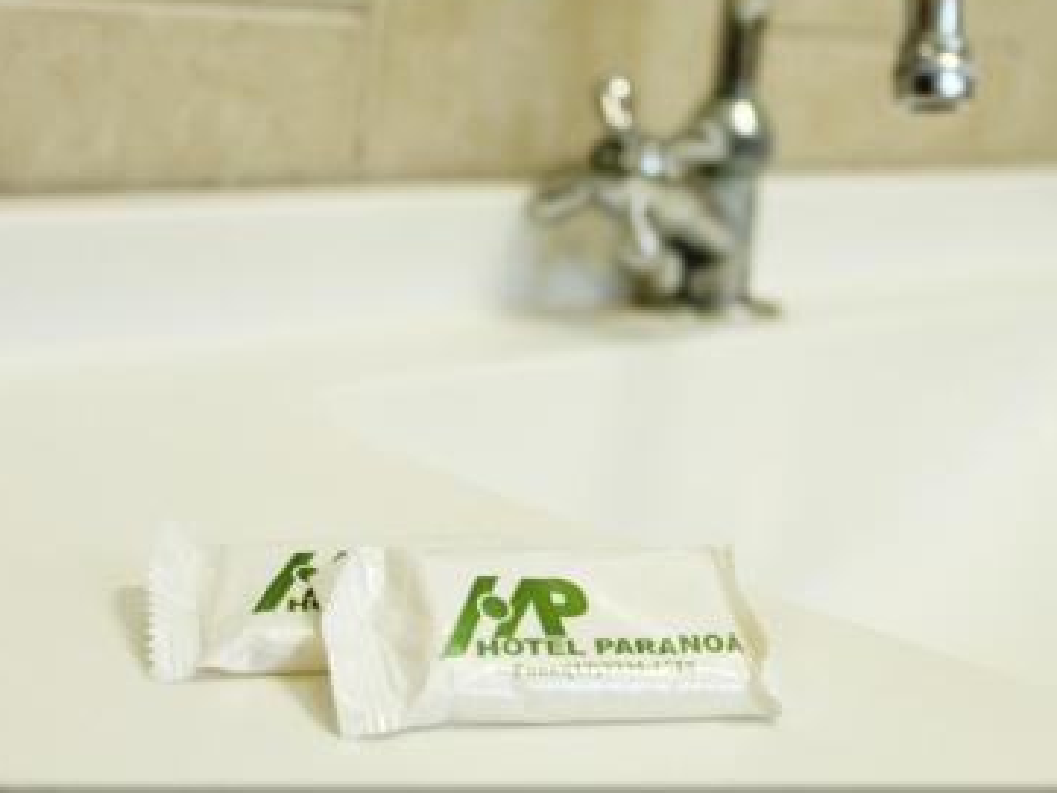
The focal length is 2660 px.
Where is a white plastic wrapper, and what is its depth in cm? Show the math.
Location: (540, 636)
Edge pixels: (323, 636), (762, 642)
Apparent span = √((762 − 323)² + (642 − 636)²) = 439 px
Physical span ≈ 7.6 cm
Distance = focal length × physical span / apparent span = 2660 × 7.6 / 439 = 46.1 cm
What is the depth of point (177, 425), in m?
0.619
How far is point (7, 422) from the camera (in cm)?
60.5
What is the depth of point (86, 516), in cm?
55.1
